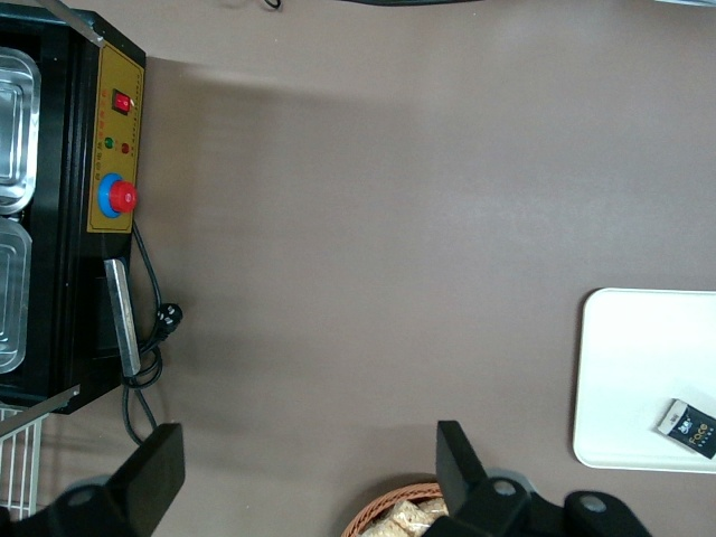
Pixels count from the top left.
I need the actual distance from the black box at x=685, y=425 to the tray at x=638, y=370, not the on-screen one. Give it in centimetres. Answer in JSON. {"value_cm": 9.0}
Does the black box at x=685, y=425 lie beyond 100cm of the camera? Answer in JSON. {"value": false}
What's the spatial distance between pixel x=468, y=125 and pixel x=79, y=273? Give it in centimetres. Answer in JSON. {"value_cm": 50.9}
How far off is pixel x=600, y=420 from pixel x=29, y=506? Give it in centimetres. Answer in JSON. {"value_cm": 82.9}
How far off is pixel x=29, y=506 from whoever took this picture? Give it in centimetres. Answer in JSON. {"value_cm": 63.1}
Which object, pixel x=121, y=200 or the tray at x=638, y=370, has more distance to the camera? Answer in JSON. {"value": "tray at x=638, y=370"}
